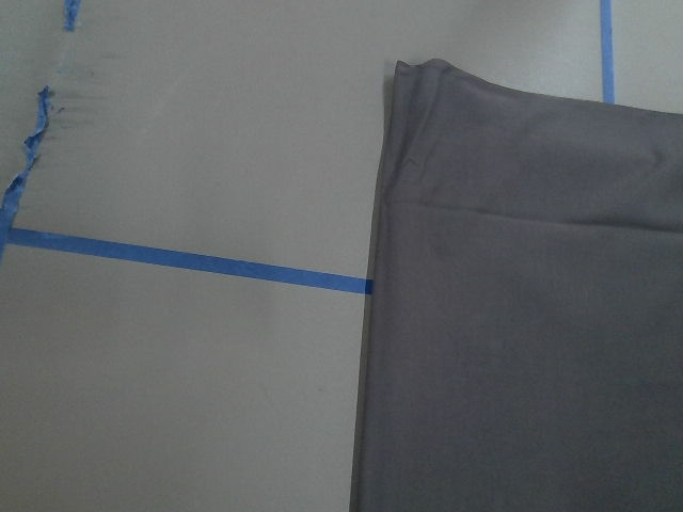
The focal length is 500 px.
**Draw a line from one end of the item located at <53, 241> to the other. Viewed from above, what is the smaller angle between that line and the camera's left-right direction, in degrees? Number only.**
7

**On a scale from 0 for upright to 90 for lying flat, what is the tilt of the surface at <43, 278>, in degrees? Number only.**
90

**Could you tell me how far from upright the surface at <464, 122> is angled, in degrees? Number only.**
89

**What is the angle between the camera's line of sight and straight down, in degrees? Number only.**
17

